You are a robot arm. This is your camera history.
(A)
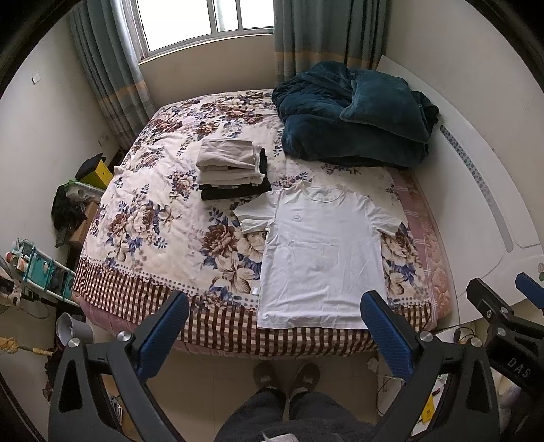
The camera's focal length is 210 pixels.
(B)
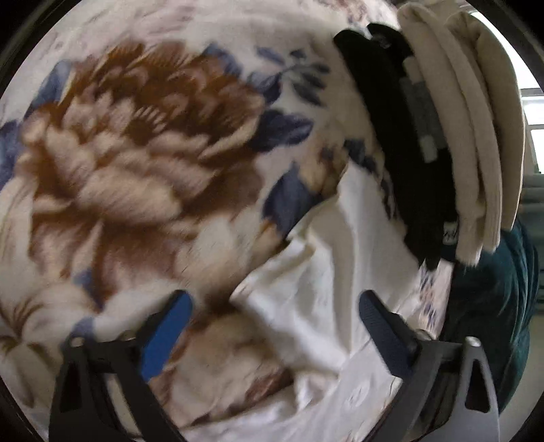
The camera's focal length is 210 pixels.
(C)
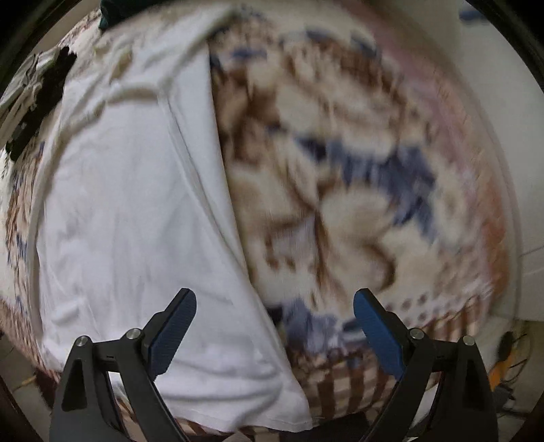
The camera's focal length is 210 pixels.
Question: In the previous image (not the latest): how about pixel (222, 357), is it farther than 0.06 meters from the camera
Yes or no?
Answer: yes

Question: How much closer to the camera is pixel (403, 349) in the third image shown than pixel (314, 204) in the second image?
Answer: 0.089 meters

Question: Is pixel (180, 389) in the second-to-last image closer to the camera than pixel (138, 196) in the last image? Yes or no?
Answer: yes

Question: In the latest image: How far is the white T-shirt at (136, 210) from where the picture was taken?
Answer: 0.178 meters

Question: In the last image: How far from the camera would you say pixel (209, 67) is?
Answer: 0.185 meters

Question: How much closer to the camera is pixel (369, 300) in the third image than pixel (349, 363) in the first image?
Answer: 0.788 meters

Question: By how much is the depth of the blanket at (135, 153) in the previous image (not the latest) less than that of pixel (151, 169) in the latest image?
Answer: 0.091 meters

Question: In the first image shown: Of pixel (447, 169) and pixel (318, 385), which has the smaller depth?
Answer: pixel (447, 169)

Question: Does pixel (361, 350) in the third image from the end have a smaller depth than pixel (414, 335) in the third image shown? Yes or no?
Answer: no

